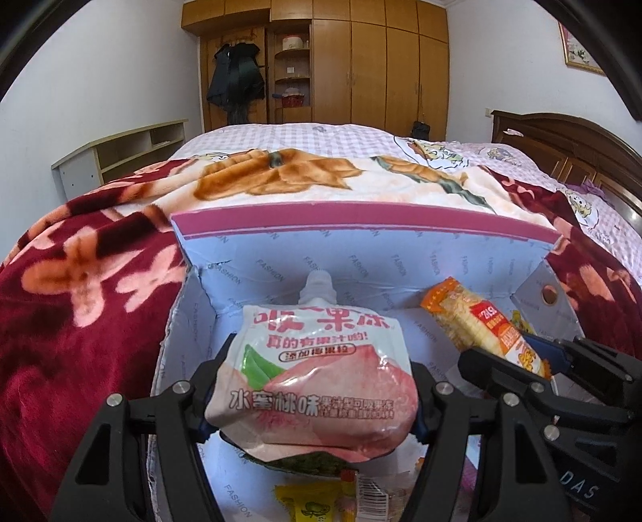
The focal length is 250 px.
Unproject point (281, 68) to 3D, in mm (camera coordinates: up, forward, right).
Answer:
(2516, 2231, -356)

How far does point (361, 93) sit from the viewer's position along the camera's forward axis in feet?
6.83

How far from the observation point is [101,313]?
0.17 meters

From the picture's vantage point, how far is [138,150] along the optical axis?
1126 mm

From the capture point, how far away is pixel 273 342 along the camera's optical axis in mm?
86

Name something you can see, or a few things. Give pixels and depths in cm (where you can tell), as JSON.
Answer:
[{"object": "bed", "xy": [304, 136], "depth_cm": 74.5}, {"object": "open box", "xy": [361, 249], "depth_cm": 13.4}, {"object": "tall wooden wardrobe", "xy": [381, 60]}, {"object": "peach jelly pouch", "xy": [316, 361], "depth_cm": 7.8}, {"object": "red floral blanket", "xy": [80, 281]}]

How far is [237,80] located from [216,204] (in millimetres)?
2845

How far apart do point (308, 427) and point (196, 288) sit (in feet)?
0.35

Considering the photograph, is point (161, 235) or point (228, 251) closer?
point (228, 251)

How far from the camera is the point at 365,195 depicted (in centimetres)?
38.7

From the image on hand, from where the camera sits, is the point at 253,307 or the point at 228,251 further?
the point at 228,251

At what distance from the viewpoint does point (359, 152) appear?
0.65m

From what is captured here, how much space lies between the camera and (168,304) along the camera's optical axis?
0.550 ft

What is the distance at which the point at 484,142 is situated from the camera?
1652mm

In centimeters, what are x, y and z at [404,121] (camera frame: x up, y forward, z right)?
(172.3, 225.8, 106.9)

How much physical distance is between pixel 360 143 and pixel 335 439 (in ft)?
2.67

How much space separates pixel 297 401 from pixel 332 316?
0.132 ft

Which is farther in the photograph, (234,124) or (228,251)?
(234,124)
